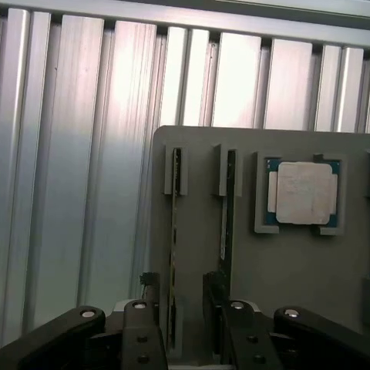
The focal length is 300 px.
- How far back from the lens is the square processor at pixel (302, 193)? Answer in cm.
- 21.6 centimetres
- What distance is the ram at pixel (173, 224) from the camera at? Answer in cm.
- 20.7 centimetres
- The grey holder at pixel (282, 285) closer than 10 centimetres to the lens? (yes/no)
- no
- Checking: how far is pixel (129, 159) from my camera right now? Answer in cm.
- 22.5 centimetres
- From the camera, how far is pixel (175, 143)? Answer in cm.
- 20.2 centimetres
